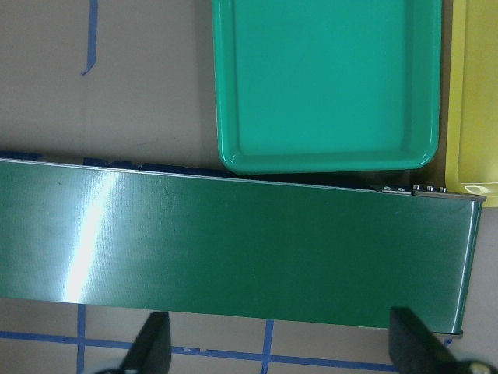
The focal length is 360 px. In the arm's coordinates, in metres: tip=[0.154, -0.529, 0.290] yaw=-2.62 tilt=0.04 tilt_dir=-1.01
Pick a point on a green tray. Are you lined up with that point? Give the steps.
Green tray: at (327, 83)
Going straight down, the gripper lands at: (262, 226)
Offset right in the picture ≈ 0.081 m
Offset up in the picture ≈ 0.159 m
Picture right, in the arm's axes = (cos(yaw), sin(yaw)) = (cos(-2.62), sin(-2.62)) = (-0.867, -0.498)
Picture up, in the arm's axes = (-sin(yaw), cos(yaw)) = (0.498, -0.867)
Move = offset right * picture right + offset up * picture up = 0.081 * (-0.867, -0.498) + 0.159 * (0.498, -0.867) = (0.009, -0.178) m
Target = tip + move = (0.154, -0.529) + (0.009, -0.178) = (0.163, -0.707) m
Distance to move = sqrt(0.009^2 + (-0.178)^2) = 0.178 m
Lined up (within 0.02 m)? 0.178 >= 0.02, so no
